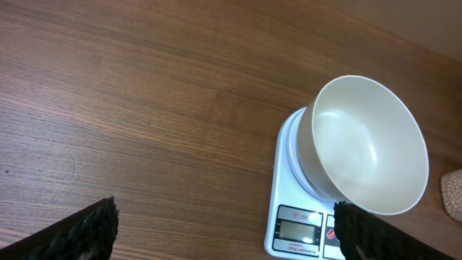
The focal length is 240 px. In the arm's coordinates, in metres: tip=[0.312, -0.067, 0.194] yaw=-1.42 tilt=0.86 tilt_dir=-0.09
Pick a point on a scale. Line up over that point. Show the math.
Scale: pixel (299, 231)
Where the gripper would land: (183, 217)
Offset right in the picture ≈ 0.145 m
Offset up in the picture ≈ -0.015 m
Picture right, in the arm's axes = (cos(yaw), sin(yaw)) = (cos(-1.42), sin(-1.42)) = (0.150, -0.989)
Picture up, in the arm's axes = (-sin(yaw), cos(yaw)) = (0.989, 0.150)
Move = offset right · picture right + offset up · picture up = 0.145 · (0.150, -0.989) + (-0.015) · (0.989, 0.150) = (0.007, -0.146) m
Goal = tip + move = (0.312, -0.067) + (0.007, -0.146) = (0.319, -0.213) m
Distance to move = √(0.007² + (-0.146)²) = 0.146 m
Lined up before moving (within 0.02 m)? 0.146 ≥ 0.02, so no
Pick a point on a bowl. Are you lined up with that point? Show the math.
Bowl: pixel (368, 144)
Where the gripper would land: (183, 217)
Offset right in the picture ≈ 0.253 m
Offset up in the picture ≈ 0.102 m
Picture right, in the arm's axes = (cos(yaw), sin(yaw)) = (cos(-1.42), sin(-1.42)) = (0.150, -0.989)
Picture up, in the arm's axes = (-sin(yaw), cos(yaw)) = (0.989, 0.150)
Move = offset right · picture right + offset up · picture up = 0.253 · (0.150, -0.989) + 0.102 · (0.989, 0.150) = (0.139, -0.235) m
Goal = tip + move = (0.312, -0.067) + (0.139, -0.235) = (0.451, -0.302) m
Distance to move = √(0.139² + (-0.235)²) = 0.273 m
Lined up (within 0.02 m)? 0.273 ≥ 0.02, so no
